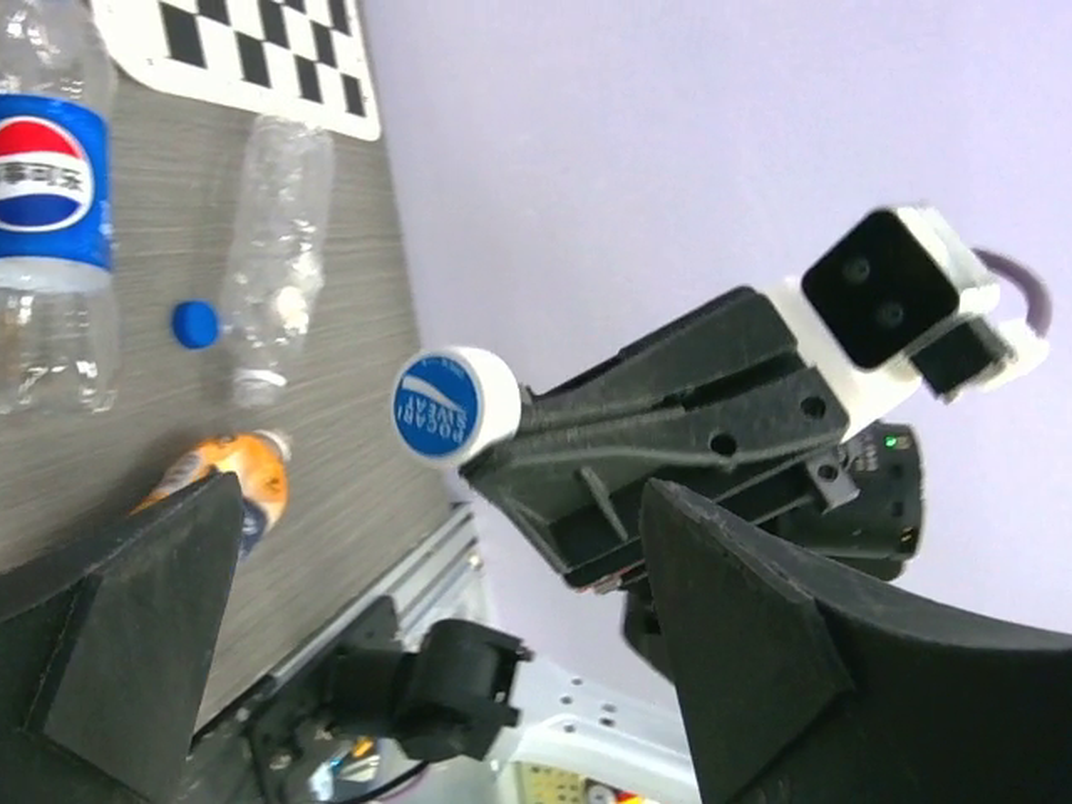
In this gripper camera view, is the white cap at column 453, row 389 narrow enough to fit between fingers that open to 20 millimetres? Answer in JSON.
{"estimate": false}
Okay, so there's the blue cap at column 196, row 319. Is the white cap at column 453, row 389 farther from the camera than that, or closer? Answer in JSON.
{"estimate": "closer"}
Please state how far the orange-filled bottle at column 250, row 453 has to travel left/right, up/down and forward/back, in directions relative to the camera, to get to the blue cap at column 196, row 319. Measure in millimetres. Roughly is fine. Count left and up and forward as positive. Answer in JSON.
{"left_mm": 36, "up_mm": 83, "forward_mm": 10}
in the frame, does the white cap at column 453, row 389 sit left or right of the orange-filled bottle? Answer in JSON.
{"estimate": "right"}
